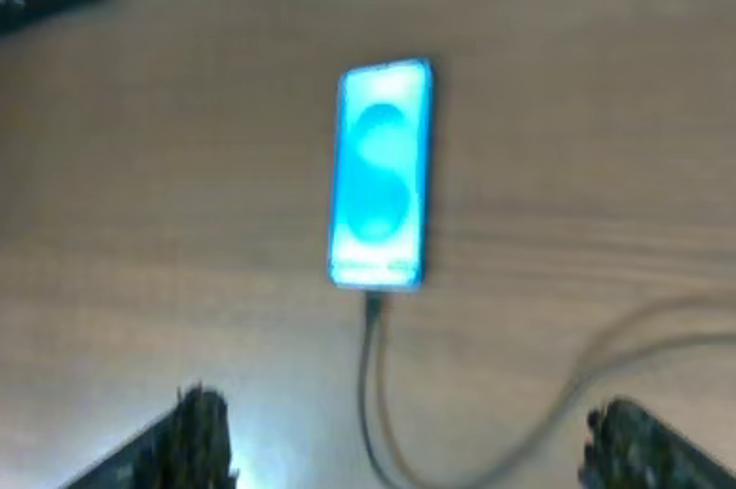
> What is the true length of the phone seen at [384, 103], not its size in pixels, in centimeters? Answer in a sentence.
Based on the photo, the length of the phone seen at [384, 103] is estimated at 16.3 cm.
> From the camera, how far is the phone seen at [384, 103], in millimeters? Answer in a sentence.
Along the camera's viewing axis, the phone seen at [384, 103] is 442 mm out.
